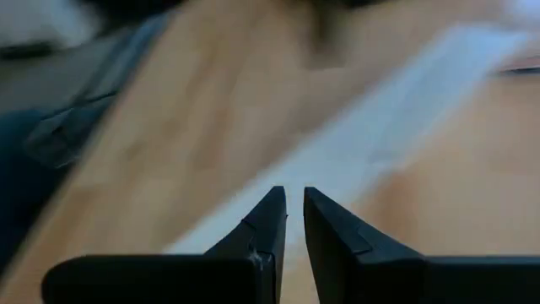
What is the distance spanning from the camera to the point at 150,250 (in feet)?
0.768

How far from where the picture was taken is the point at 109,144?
1.059ft

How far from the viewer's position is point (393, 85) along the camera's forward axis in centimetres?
31.6

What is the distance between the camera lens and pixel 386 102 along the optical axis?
0.990ft

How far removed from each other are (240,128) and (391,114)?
164 millimetres

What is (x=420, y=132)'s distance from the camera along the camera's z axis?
0.891 feet

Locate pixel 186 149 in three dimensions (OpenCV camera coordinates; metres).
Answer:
(-0.091, -0.003, 0.300)

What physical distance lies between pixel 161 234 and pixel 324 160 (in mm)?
166

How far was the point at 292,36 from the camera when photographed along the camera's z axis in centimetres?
41.1

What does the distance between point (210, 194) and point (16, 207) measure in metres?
0.209

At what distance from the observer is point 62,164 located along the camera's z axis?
31.4 centimetres

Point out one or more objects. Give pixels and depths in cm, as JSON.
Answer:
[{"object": "channel", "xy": [370, 144], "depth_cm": 27.1}]

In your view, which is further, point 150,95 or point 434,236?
point 150,95

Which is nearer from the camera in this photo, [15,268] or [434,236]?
[434,236]

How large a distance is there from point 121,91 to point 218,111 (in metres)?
0.162

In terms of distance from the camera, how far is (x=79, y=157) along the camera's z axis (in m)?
0.317

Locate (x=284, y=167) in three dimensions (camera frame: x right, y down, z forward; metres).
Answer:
(0.014, 0.014, 0.268)

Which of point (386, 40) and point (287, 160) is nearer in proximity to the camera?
point (287, 160)
